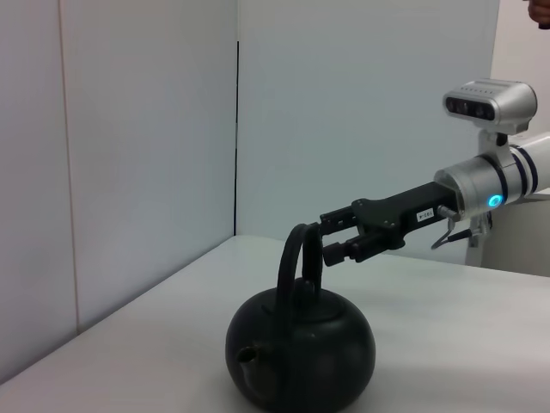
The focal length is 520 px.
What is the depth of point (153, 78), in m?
0.665
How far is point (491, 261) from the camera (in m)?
1.884
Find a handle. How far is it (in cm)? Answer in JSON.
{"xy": [306, 236], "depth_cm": 46.0}
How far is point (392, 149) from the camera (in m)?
0.838
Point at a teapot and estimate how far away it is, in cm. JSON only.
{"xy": [301, 353], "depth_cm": 42.0}
